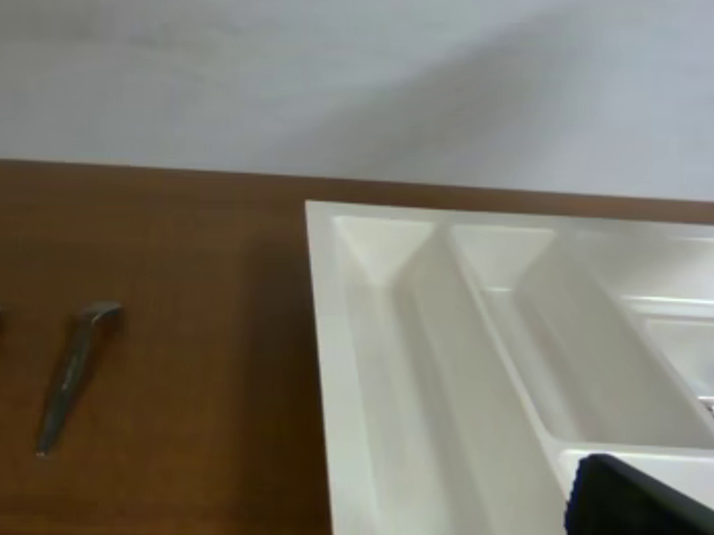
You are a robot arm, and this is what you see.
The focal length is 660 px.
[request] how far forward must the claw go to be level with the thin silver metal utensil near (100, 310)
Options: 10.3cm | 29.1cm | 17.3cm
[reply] 29.1cm
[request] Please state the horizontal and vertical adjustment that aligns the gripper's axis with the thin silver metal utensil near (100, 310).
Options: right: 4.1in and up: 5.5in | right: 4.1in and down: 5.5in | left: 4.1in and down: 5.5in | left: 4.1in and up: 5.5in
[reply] left: 4.1in and down: 5.5in
